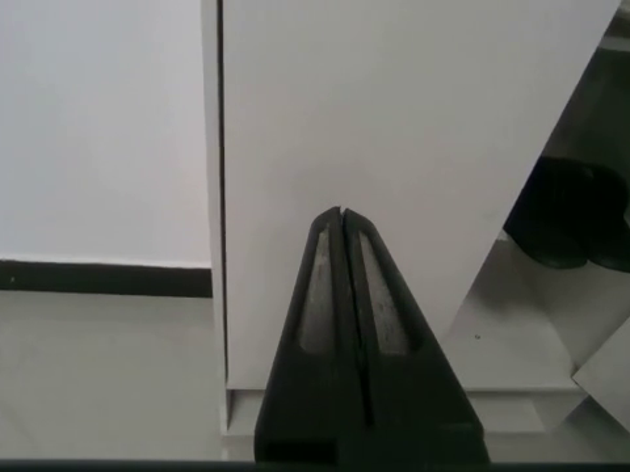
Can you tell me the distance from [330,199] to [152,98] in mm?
390

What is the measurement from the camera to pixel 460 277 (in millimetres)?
467

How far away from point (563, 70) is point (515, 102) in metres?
0.039

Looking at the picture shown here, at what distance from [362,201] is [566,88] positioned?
181 mm

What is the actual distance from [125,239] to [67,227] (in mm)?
101

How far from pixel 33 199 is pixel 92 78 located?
0.264 metres

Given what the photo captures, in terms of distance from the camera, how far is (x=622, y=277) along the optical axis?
1.987ft

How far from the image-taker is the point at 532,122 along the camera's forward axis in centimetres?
35.2

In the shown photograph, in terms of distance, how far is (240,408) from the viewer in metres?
0.704

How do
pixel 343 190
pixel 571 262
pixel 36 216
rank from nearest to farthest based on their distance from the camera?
pixel 343 190 < pixel 571 262 < pixel 36 216

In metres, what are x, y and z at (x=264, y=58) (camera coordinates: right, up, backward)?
(-0.036, 0.124, -0.299)

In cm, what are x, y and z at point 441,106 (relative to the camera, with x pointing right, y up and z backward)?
(9.8, 10.1, -33.6)

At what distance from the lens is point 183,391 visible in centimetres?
74.1

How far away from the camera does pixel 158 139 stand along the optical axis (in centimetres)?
66.8

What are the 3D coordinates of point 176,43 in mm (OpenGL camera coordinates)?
(-190, 263, -582)

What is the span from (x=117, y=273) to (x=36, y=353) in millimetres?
196

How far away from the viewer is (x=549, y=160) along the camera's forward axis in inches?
23.99

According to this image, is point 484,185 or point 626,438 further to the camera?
point 626,438

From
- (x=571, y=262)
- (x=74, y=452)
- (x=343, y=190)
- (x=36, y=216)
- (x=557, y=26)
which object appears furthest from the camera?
(x=36, y=216)

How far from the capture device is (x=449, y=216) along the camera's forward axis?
0.411m

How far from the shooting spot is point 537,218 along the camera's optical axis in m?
0.535

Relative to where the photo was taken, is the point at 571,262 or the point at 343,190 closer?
the point at 343,190
